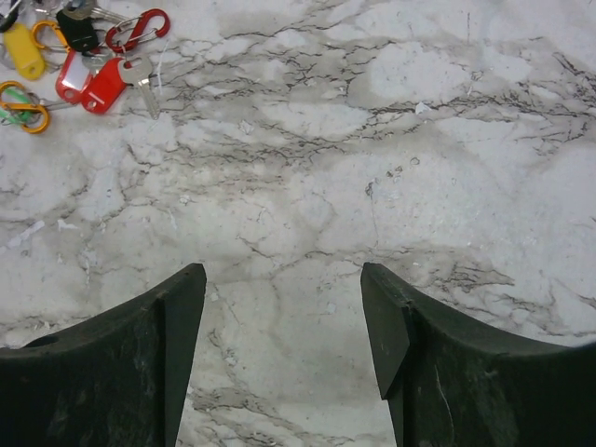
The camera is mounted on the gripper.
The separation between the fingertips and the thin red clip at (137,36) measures 23.2 centimeters.
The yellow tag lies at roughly 28.5 centimeters from the camera.
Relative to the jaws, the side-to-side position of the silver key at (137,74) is 11.4 centimeters to the left.
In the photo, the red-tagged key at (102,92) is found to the left of the gripper.
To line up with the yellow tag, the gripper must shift left.
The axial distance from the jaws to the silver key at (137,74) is 18.5 centimeters.
